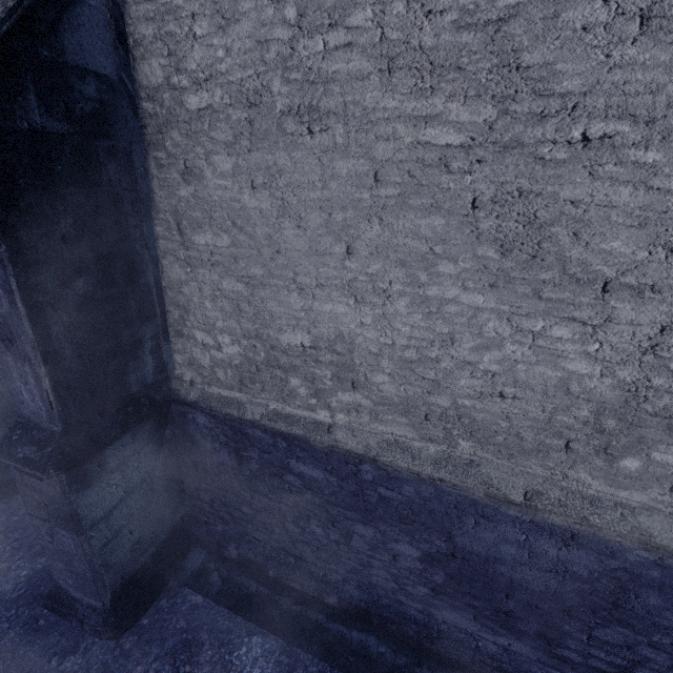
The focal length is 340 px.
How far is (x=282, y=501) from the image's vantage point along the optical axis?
357cm

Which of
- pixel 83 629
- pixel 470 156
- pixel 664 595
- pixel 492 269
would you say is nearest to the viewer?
pixel 470 156

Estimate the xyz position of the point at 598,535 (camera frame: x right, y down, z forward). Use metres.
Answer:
(1.84, 1.40, 2.36)

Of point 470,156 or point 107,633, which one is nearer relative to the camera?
point 470,156

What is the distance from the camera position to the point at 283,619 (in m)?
3.75

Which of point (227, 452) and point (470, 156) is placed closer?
point (470, 156)

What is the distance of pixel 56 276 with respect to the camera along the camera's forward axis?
8.05 ft

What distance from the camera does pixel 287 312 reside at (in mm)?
2895

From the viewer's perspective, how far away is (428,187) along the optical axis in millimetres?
2148

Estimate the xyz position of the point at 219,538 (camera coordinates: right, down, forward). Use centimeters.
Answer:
(-146, 252, 419)

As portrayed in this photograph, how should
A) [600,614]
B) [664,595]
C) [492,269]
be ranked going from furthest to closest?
[600,614], [664,595], [492,269]

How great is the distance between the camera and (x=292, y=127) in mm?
2334

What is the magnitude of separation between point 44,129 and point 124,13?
1137 mm

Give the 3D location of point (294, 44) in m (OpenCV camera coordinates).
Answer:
(-0.27, -1.86, 2.15)

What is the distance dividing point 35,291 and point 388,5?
2.90 metres

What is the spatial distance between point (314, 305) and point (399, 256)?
0.80m

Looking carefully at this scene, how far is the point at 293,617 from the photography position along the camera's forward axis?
3.76m

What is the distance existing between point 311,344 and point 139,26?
271 cm

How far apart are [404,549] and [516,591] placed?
0.95 meters

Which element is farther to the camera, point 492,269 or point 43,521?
point 43,521

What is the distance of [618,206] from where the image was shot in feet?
6.02

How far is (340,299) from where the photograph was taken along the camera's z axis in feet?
8.73

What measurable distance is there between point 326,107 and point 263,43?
60 cm
